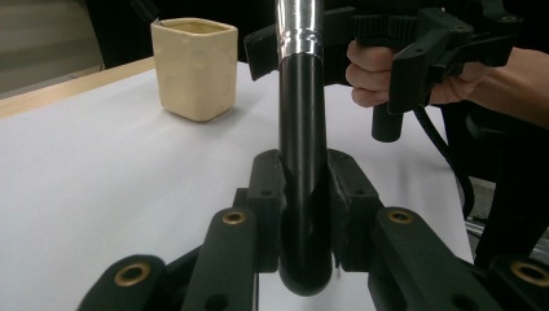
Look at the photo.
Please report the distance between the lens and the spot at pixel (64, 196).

Close to 23.4 cm.

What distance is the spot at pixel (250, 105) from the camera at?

Close to 41.8 cm.

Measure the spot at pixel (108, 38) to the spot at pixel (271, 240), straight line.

Around 143.4 cm, point to point.

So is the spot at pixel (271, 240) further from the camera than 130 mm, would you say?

no

